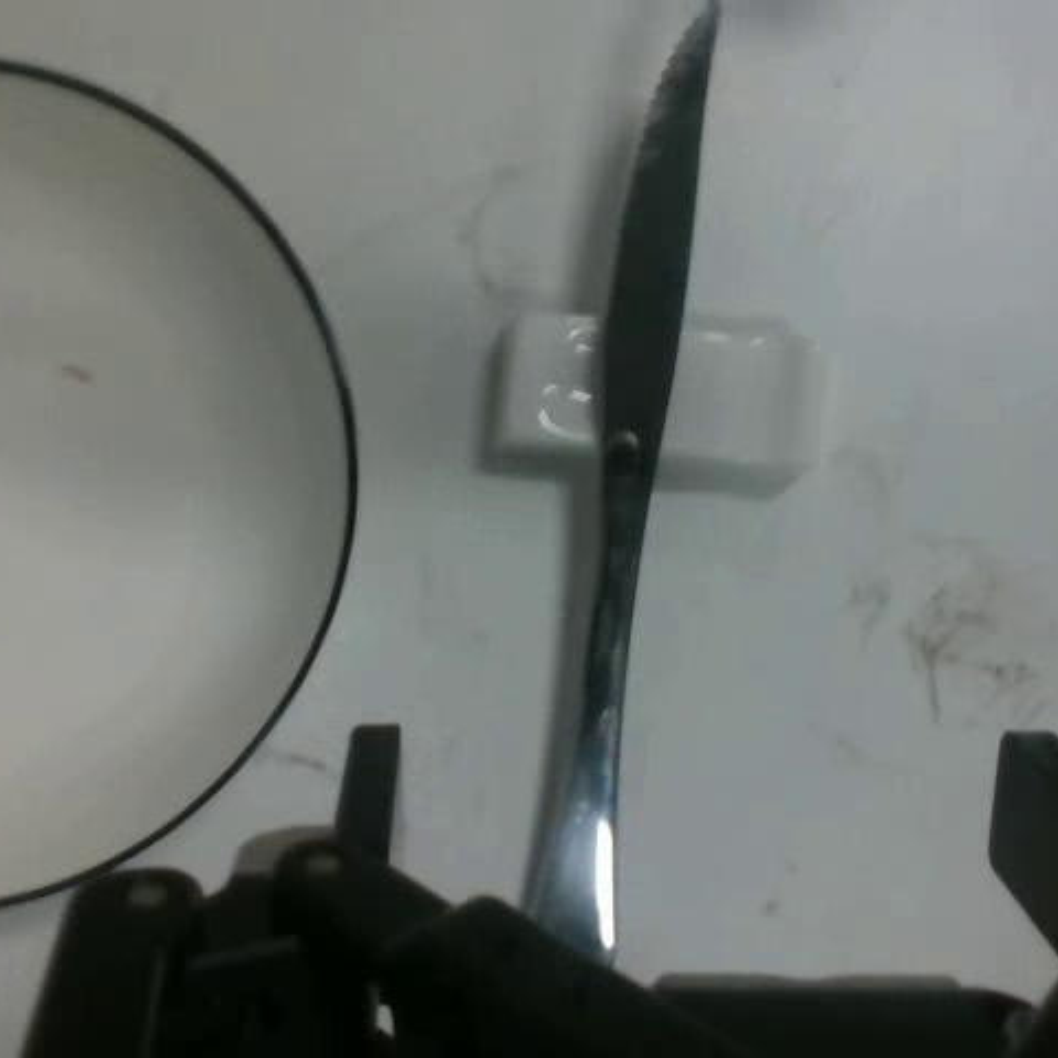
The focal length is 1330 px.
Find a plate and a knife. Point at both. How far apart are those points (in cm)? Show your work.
Plate: at (58, 428), depth ≈ 30.1 cm
Knife: at (571, 902), depth ≈ 29.7 cm
Gap across the image ≈ 15.6 cm
Depth gap = 30.1 − 29.7 = 0.4 cm
Total distance = √(gap across the image² + depth gap²) = √(15.6² + 0.4²) = 15.6 cm
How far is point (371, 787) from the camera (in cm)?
15.4
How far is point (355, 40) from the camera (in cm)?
31.4
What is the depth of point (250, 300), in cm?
30.1
